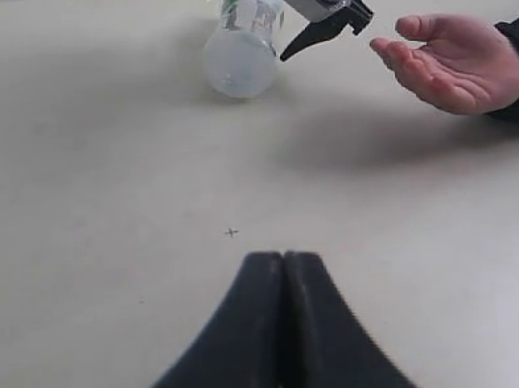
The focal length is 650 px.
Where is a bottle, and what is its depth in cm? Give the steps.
Location: (242, 60)
Endpoints: (210, 35), (274, 42)
Span in pixels = sqrt((274 - 210)**2 + (42 - 35)**2) = 64 px
Physical span ~ 5.4 cm
Depth = focal length * physical span / span in pixels = 650 * 5.4 / 64 = 54.8 cm
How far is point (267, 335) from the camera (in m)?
0.087
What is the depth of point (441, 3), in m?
0.824
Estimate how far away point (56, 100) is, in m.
0.525
